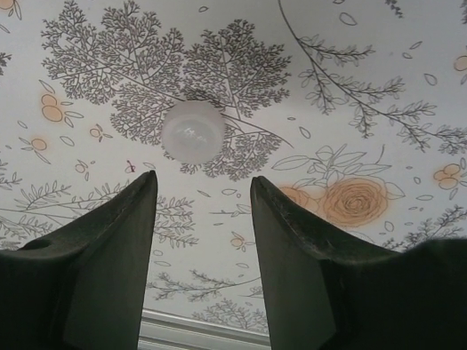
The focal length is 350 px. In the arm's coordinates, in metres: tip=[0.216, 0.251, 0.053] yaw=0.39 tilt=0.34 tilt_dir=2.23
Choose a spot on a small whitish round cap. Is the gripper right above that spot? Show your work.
Small whitish round cap: at (194, 131)
Where the gripper would land: (209, 141)
Error right in the image ≈ -0.008 m
Error up in the image ≈ 0.004 m
Image right, in the arm's axes = (cos(yaw), sin(yaw)) = (cos(0.39), sin(0.39)) = (0.925, 0.380)
Image up, in the arm's axes = (-sin(yaw), cos(yaw)) = (-0.380, 0.925)
Move = error right · image right + error up · image up = -0.008 · (0.925, 0.380) + 0.004 · (-0.380, 0.925) = (-0.009, 0.001) m
Target = tip + move = (0.216, 0.251) + (-0.009, 0.001) = (0.207, 0.252) m
Distance to move = √((-0.009)² + 0.001²) = 0.009 m
Lined up (within 0.02 m)? 0.009 < 0.02, so yes
